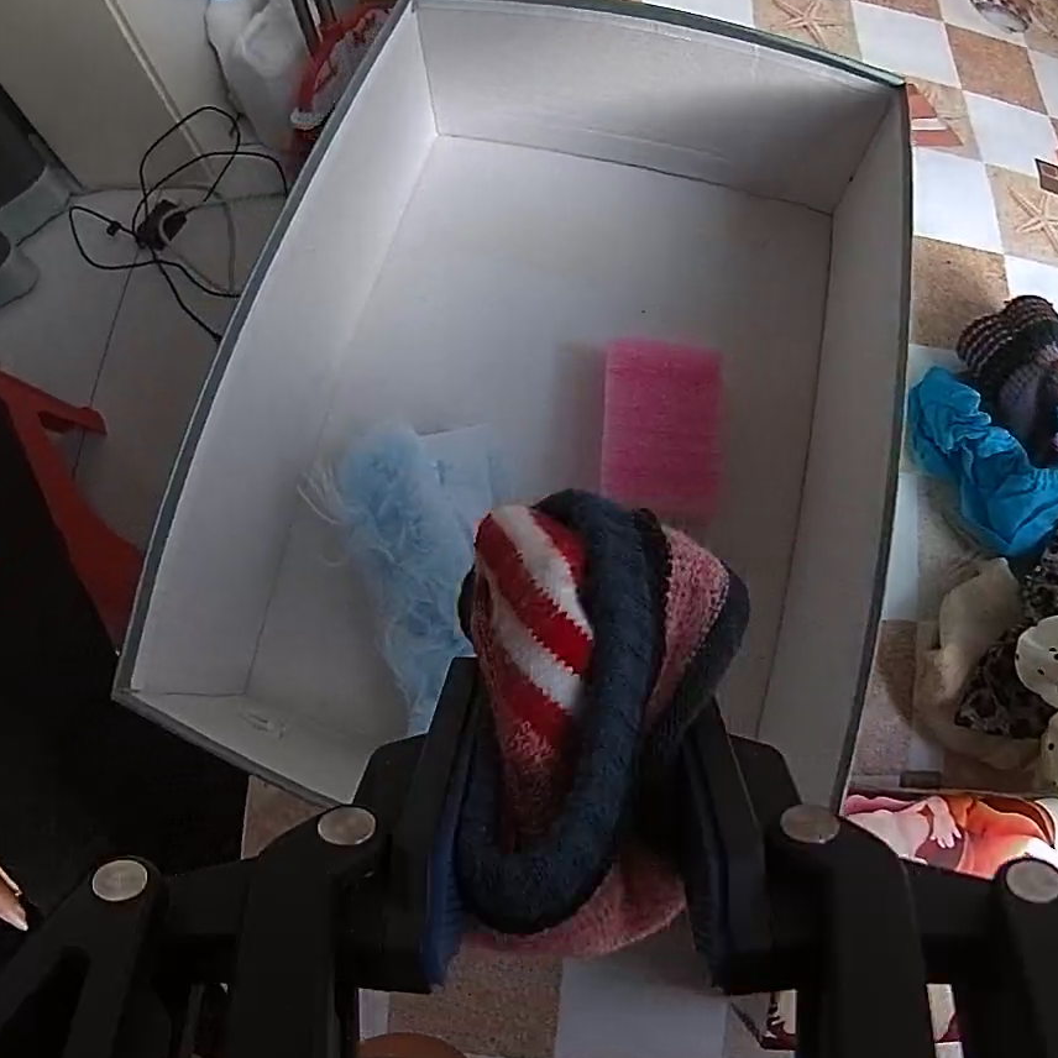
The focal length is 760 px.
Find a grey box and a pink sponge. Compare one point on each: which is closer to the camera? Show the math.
Grey box: pixel (884, 440), depth ≈ 21.3 cm
Pink sponge: pixel (664, 430), depth ≈ 28.5 cm
Comparison: 21.3 < 28.5
Closer to the camera: grey box
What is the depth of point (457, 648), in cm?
24.5
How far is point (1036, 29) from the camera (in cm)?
38.8
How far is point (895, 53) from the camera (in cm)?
37.6
